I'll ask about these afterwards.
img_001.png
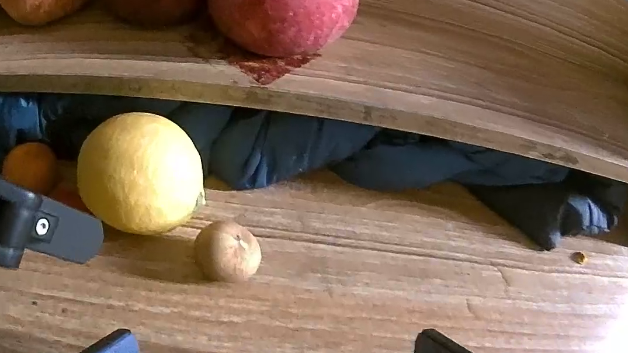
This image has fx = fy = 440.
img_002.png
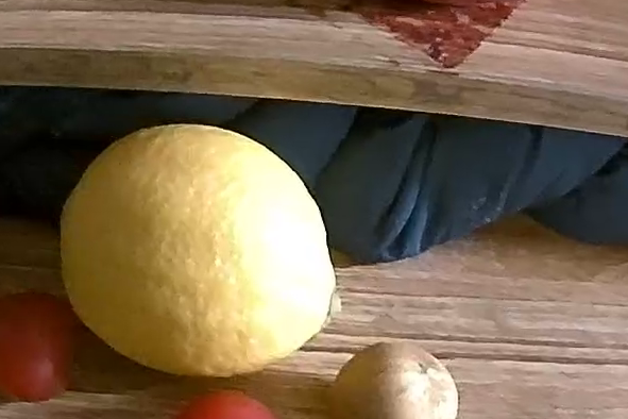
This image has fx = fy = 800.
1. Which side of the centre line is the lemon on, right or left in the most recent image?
left
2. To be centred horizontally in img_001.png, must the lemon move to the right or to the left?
right
